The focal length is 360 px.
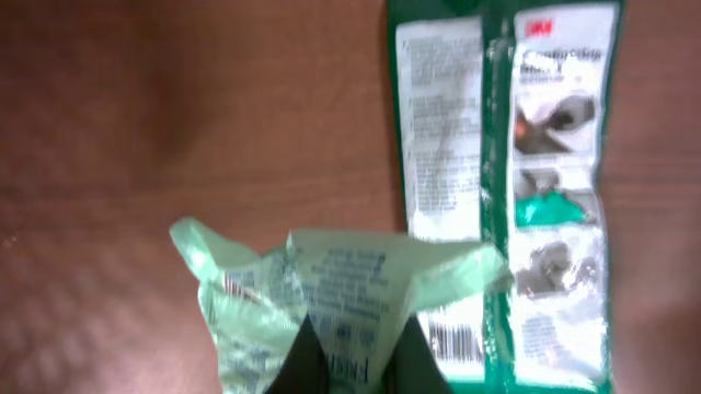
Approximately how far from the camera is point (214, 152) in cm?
25.9

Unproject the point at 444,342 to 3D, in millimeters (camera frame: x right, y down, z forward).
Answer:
(66, 103, 252)

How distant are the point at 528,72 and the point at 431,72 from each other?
0.198ft

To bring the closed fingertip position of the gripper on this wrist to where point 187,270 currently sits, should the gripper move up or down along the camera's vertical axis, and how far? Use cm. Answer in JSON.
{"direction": "down", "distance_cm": 2.2}

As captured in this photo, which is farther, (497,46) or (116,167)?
(116,167)

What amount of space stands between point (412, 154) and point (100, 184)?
23.3 centimetres

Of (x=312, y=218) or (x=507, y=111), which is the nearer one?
(x=507, y=111)

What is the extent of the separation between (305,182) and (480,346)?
170 mm

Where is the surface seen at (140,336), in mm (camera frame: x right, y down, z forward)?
(-168, 111, 281)

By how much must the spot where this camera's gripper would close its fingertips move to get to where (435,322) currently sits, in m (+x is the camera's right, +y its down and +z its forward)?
(0.060, 0.054, 0.155)

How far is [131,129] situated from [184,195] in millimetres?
61

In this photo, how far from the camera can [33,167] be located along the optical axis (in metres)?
0.267

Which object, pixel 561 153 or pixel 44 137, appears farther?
pixel 44 137

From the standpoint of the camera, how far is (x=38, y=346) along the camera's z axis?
28.6 cm

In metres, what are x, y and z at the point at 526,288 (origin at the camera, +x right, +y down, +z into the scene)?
(0.121, 0.063, 0.244)

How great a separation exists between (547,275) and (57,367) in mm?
387

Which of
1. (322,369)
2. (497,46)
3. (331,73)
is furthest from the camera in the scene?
(331,73)

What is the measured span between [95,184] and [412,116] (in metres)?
0.240

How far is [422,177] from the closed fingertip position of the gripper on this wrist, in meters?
0.156

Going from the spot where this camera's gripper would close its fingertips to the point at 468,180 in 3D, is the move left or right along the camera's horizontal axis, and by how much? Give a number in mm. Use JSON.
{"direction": "right", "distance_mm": 78}

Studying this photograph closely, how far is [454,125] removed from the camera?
0.230 m

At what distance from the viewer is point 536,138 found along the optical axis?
0.232 m

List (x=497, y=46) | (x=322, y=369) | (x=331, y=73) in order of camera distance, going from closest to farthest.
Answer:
(x=322, y=369)
(x=497, y=46)
(x=331, y=73)

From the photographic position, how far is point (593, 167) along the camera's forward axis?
0.234m

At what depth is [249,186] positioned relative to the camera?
0.857 ft

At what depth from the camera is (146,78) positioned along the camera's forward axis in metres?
0.254

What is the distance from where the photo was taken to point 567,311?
9.57 inches
